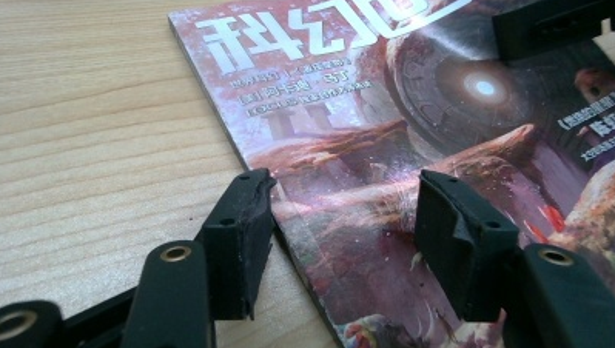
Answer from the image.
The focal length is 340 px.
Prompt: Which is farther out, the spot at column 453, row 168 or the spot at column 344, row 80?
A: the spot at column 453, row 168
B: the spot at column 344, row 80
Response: B

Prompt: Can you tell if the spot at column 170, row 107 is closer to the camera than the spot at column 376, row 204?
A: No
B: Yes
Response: A

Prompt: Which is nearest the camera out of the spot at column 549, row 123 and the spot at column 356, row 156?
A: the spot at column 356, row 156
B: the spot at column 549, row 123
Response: A

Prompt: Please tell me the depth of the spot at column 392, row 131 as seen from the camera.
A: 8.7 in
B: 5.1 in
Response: B

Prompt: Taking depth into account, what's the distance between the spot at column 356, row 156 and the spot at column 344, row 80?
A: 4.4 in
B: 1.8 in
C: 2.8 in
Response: B

